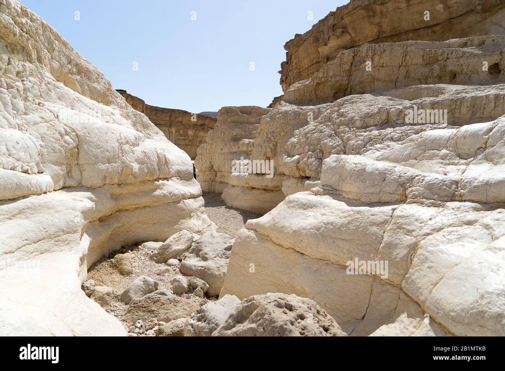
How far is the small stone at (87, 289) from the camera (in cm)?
348.8
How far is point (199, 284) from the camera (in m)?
4.035
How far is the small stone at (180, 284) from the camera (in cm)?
387.9
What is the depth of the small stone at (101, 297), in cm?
345.1
